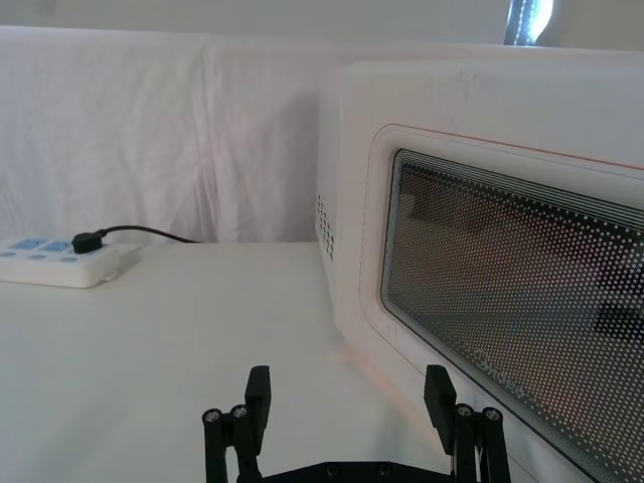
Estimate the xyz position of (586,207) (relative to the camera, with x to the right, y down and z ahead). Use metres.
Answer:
(0.114, -0.015, 0.173)

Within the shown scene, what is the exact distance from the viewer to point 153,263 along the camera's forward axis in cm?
55.5

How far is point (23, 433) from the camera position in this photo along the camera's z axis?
0.280m

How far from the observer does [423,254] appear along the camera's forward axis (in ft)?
0.898

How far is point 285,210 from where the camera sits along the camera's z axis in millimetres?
692

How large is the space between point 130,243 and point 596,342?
66.2 cm

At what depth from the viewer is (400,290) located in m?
0.301

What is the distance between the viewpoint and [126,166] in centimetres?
64.5

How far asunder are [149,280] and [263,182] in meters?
0.252

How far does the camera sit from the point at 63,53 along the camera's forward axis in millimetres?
583

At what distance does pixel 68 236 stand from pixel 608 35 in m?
1.157

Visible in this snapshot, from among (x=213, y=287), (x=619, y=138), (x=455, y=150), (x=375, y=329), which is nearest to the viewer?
(x=619, y=138)

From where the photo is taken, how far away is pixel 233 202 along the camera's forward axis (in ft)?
2.227

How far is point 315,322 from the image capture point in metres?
0.429

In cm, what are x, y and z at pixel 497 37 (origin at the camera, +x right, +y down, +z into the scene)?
(36.9, -43.8, 84.9)

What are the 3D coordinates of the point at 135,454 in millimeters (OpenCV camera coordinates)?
(-128, 143, 266)

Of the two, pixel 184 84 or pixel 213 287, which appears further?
pixel 184 84

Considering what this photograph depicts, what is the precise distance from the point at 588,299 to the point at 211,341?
320mm

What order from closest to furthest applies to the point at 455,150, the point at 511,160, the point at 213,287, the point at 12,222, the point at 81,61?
the point at 511,160 → the point at 455,150 → the point at 213,287 → the point at 81,61 → the point at 12,222

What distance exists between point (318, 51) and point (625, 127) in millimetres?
537

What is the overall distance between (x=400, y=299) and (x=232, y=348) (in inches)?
6.88

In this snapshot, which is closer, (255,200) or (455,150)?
(455,150)

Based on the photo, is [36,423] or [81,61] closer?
[36,423]
